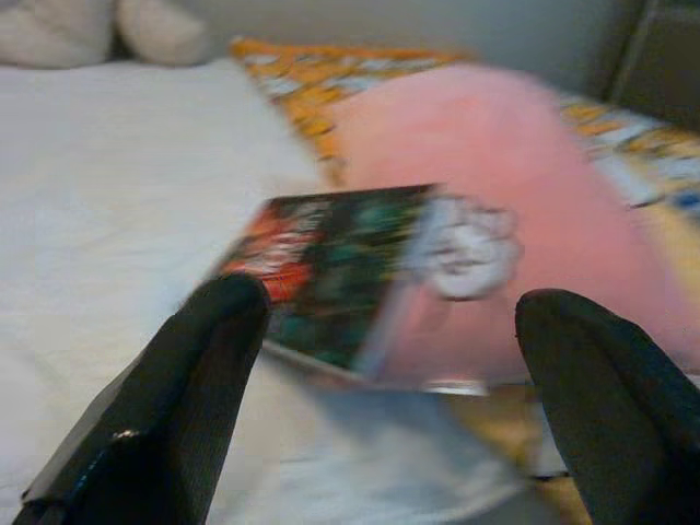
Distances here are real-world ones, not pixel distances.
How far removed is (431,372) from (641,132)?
0.883 m

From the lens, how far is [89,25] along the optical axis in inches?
38.23

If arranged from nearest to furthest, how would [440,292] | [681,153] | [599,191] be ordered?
1. [440,292]
2. [599,191]
3. [681,153]

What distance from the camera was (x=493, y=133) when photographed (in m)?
0.363

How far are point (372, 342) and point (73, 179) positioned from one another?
1.619 ft

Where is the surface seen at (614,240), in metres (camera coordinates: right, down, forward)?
(0.181, -0.016, 0.311)

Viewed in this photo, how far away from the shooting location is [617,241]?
0.312 m

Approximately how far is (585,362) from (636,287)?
0.863ft

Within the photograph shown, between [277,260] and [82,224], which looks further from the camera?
[82,224]

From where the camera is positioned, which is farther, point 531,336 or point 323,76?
point 323,76

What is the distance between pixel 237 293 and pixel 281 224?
30.4 cm

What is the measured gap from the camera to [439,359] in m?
0.279

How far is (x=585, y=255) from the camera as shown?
0.296 meters

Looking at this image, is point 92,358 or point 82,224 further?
point 82,224

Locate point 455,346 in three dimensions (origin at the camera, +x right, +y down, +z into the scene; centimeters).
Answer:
(6.2, 5.2, 27.8)

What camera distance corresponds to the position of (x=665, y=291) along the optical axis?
307 mm

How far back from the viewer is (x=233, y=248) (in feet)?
1.332

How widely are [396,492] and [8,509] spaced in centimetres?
23.2

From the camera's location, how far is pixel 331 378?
0.284 metres

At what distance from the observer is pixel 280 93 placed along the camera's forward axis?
933 mm

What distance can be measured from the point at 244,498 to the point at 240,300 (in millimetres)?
246

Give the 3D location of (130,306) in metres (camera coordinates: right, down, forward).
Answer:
(-0.190, 0.037, 0.371)

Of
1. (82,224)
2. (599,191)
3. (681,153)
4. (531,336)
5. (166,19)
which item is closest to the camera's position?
(531,336)
